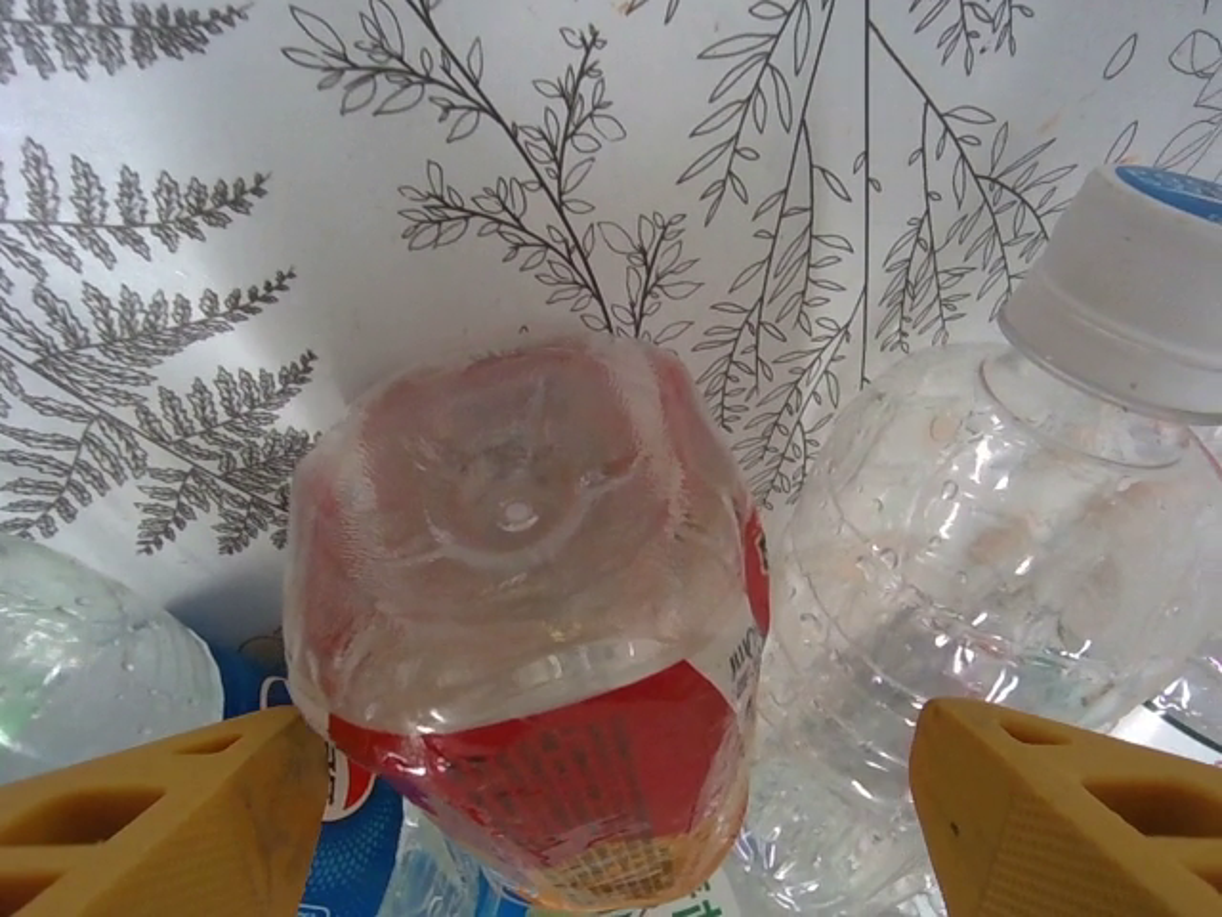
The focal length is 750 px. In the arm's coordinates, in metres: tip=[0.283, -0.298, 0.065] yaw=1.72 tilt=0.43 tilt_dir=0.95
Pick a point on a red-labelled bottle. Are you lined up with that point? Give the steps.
Red-labelled bottle: pixel (526, 612)
Spot straight below the gripper: (618, 739)
Error right in the picture ≈ -0.008 m
Error up in the picture ≈ 0.022 m
Picture right, in the arm's axes = (cos(yaw), sin(yaw)) = (cos(1.72), sin(1.72)) = (-0.149, 0.989)
Picture up, in the arm's axes = (-sin(yaw), cos(yaw)) = (-0.989, -0.149)
Move = error right × picture right + error up × picture up = -0.008 × (-0.149, 0.989) + 0.022 × (-0.989, -0.149) = (-0.021, -0.011) m
New position = tip + move = (0.283, -0.298) + (-0.021, -0.011) = (0.262, -0.309) m
Distance to move = √((-0.021)² + (-0.011)²) = 0.024 m
Lined up (within 0.02 m)? 0.024 ≥ 0.02, so no
